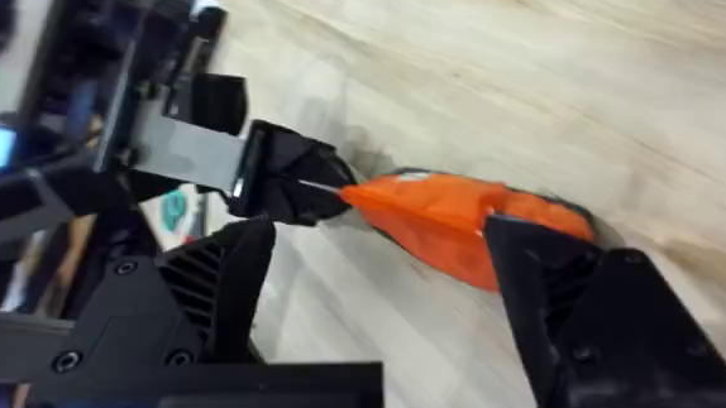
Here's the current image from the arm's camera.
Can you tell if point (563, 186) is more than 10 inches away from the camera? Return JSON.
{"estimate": true}
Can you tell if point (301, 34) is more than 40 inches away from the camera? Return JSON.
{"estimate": false}
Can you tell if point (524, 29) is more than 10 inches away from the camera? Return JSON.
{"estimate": true}
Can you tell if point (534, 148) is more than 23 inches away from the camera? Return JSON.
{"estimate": false}
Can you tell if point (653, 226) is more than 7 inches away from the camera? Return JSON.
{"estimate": true}
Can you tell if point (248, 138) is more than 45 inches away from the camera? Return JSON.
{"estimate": false}
